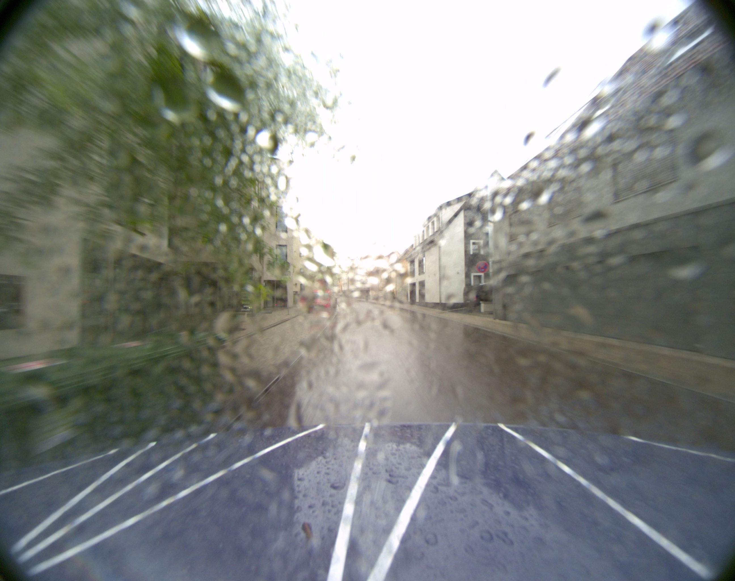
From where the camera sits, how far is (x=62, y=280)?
5.53 meters

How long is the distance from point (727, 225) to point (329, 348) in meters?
9.18

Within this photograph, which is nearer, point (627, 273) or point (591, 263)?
point (627, 273)

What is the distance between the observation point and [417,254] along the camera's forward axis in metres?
27.2

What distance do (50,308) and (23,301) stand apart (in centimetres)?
61

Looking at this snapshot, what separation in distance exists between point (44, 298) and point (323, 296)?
16612 mm

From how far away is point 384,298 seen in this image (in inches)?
1823

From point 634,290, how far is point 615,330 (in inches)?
48.0

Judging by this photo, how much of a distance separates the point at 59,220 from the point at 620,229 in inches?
434

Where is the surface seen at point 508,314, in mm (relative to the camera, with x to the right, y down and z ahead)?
(6643, 1007, 12306)

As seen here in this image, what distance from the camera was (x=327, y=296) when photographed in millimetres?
21532

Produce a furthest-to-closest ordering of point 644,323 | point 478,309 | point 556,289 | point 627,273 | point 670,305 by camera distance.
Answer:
point 478,309, point 556,289, point 627,273, point 644,323, point 670,305

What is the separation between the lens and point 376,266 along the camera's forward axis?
198ft

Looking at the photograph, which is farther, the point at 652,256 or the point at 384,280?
the point at 384,280

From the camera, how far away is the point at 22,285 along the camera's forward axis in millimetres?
4690

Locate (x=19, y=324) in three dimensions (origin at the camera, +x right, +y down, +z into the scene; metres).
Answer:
(-6.24, 0.56, 4.60)

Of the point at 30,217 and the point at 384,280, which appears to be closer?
the point at 30,217

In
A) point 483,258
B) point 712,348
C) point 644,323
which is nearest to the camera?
point 712,348

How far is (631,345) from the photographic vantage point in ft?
22.8

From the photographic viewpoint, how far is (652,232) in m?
6.26

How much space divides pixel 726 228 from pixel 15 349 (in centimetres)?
1337

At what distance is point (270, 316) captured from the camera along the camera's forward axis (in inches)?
626

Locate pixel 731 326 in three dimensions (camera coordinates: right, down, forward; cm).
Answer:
(702, 64, 500)
